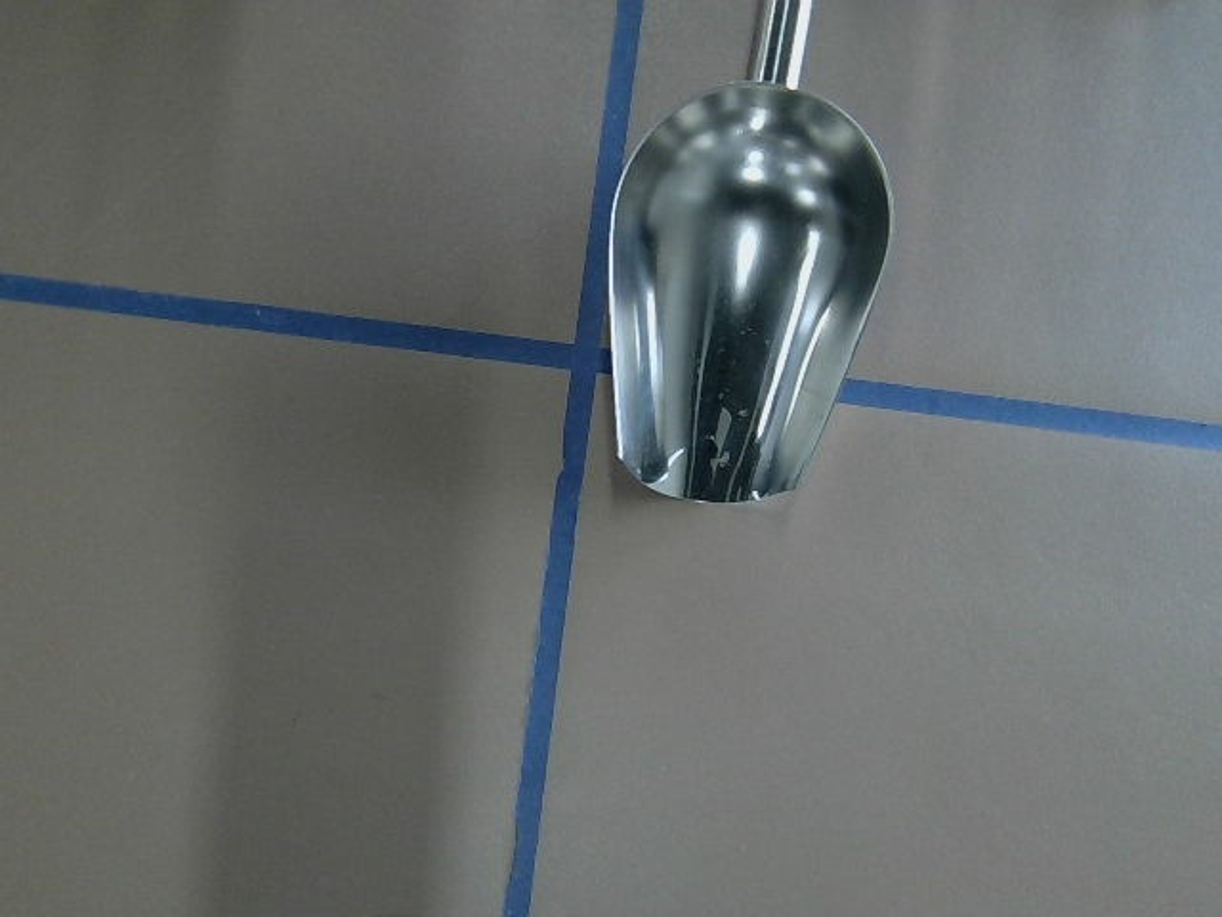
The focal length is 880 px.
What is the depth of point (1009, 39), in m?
0.347
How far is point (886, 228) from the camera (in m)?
0.304
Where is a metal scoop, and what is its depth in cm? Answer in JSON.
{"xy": [753, 201], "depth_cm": 30.5}
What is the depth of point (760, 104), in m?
0.296
